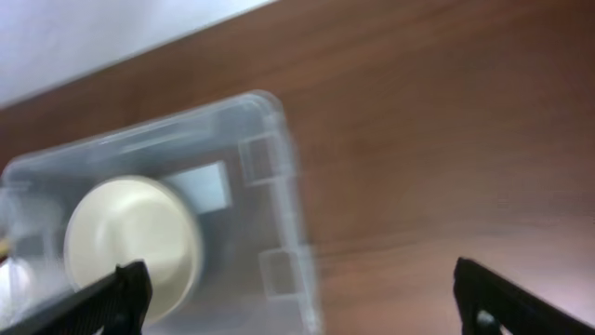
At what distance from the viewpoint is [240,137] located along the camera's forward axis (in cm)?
47.1

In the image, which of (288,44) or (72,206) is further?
(72,206)

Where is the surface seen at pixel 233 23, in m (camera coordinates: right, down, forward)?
(-0.100, -0.234, 0.494)

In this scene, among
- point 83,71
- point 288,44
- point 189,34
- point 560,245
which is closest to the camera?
point 560,245

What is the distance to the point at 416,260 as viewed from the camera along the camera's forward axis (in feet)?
1.32

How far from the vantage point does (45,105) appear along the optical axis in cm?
57.4

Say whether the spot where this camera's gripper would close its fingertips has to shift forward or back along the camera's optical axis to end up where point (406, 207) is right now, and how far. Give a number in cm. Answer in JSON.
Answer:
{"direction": "forward", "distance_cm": 31.6}

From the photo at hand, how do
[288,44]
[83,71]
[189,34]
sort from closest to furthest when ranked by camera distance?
[288,44] → [189,34] → [83,71]

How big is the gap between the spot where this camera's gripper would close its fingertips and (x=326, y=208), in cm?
34.7

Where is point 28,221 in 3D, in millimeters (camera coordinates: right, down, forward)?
(-385, 80, 432)

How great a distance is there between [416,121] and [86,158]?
1.495 feet

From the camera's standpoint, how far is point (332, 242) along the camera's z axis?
43.0 centimetres

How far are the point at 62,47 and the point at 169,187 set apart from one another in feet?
0.91

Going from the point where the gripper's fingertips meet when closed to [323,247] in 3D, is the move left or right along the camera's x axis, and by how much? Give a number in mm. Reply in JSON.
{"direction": "right", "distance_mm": 41}

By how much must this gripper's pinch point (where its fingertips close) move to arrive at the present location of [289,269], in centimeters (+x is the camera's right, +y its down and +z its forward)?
(-0.7, 11.6, 34.6)

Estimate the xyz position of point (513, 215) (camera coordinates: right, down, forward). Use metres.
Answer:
(0.279, 0.062, 0.380)

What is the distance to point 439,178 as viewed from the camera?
1.324ft

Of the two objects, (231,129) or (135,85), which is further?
(135,85)

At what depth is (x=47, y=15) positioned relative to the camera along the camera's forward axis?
1.329 feet

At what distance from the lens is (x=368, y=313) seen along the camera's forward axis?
412mm

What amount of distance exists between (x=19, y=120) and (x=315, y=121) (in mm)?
586

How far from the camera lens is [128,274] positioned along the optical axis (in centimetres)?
8.5

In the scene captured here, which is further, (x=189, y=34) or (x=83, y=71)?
(x=83, y=71)

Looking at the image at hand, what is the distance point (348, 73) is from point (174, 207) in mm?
335

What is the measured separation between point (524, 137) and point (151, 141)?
485 millimetres

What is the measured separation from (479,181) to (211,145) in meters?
0.38

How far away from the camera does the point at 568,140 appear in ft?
1.23
